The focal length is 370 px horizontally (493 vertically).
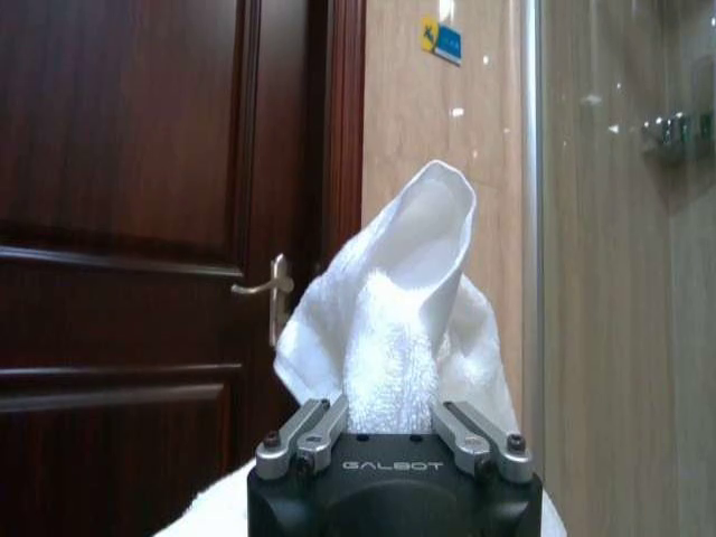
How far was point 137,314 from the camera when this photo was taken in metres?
0.623

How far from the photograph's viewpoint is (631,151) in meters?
1.245

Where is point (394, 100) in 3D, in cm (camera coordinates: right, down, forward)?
(6.4, -27.5, 77.7)

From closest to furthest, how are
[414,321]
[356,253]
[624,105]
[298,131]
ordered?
[414,321] < [356,253] < [298,131] < [624,105]

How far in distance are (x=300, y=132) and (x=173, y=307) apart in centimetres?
35.6

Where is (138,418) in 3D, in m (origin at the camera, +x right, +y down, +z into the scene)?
(-0.386, 0.188, 0.621)

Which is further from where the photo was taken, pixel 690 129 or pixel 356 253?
pixel 690 129

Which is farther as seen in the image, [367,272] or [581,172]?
[581,172]

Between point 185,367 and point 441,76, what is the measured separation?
0.709m

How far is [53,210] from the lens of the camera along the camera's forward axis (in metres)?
0.574

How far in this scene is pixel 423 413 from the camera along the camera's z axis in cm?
18.1

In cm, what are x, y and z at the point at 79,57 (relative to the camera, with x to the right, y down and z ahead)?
(-46.6, -26.4, 59.7)

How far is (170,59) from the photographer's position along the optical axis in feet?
2.168

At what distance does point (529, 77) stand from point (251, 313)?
2.763ft

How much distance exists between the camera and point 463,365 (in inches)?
9.30

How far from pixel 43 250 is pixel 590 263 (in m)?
1.285

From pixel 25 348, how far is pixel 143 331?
15.4 centimetres

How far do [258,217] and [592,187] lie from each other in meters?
0.988

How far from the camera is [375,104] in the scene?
2.474 ft

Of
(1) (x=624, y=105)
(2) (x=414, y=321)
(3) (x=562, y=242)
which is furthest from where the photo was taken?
(1) (x=624, y=105)

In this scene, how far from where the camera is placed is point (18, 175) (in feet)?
1.824

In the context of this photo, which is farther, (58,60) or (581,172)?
(581,172)

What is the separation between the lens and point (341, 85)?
0.702 metres
